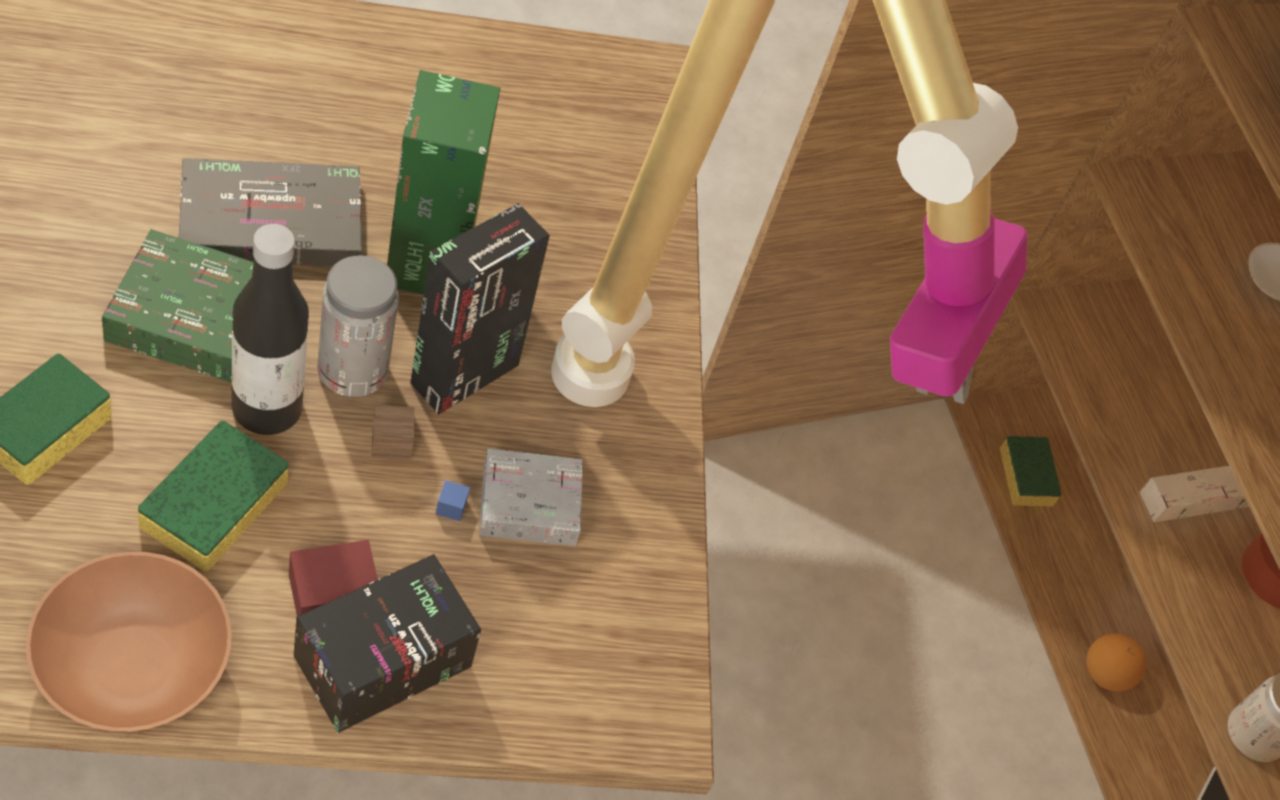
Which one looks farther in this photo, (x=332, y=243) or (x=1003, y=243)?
(x=332, y=243)

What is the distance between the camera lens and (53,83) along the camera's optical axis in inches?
67.43

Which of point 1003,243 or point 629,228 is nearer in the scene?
point 1003,243

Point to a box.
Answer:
[477,307]

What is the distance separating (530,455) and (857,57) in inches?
23.32

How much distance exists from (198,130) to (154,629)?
0.52m

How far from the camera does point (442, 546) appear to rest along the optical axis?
4.986 ft

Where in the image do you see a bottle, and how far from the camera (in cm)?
(269, 338), 143.2 cm

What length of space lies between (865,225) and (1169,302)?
0.36 metres

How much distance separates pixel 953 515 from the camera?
247.9 centimetres

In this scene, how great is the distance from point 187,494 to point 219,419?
102 mm

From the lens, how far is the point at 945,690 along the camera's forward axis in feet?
7.63

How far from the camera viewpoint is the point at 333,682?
53.61 inches

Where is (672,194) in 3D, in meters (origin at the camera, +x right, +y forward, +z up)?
(0.025, 1.390, 0.157)

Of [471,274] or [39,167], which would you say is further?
[39,167]

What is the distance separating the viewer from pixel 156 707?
138.7cm

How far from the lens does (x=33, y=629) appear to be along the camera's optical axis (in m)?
1.37

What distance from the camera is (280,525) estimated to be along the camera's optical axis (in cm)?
150.2

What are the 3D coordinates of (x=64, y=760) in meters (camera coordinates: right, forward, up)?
(-0.653, 2.059, -0.409)
